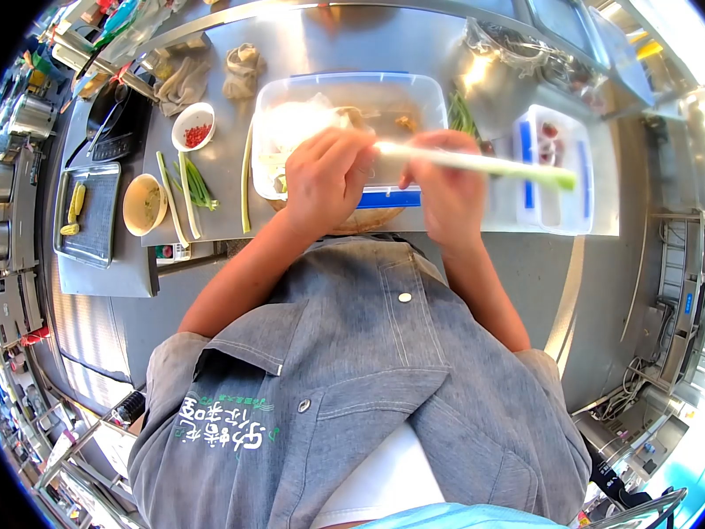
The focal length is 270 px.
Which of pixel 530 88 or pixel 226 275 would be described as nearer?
pixel 226 275

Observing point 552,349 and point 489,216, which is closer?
point 489,216

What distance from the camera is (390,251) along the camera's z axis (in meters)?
0.338

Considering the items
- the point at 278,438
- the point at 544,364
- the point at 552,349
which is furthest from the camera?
the point at 552,349

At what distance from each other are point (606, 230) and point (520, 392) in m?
0.958

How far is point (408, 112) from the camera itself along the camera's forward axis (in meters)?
0.562

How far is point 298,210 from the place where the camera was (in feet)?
0.920

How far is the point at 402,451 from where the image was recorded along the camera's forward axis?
0.167 metres

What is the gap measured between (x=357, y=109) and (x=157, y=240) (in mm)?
695

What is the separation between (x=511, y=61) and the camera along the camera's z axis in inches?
21.18

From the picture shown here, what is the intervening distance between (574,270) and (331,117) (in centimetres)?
196.7

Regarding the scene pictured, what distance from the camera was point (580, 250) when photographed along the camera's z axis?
57.93 inches

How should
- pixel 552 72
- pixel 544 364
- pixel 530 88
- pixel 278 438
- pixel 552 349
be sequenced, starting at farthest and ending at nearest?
1. pixel 552 349
2. pixel 530 88
3. pixel 552 72
4. pixel 544 364
5. pixel 278 438

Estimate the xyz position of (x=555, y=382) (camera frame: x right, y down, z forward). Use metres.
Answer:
(0.279, 0.166, 0.272)

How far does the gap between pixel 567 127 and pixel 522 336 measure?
702 millimetres

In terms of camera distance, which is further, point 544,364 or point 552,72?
point 552,72

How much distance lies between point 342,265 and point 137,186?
0.734 m

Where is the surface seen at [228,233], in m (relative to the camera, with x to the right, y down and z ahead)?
(-0.344, -0.084, 0.697)

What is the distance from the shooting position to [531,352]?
301 millimetres

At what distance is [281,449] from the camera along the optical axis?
0.164 meters

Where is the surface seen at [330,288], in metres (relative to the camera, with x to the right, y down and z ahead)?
(-0.024, 0.026, 0.295)

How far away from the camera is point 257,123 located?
45.7cm

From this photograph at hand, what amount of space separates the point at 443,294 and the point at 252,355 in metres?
0.228
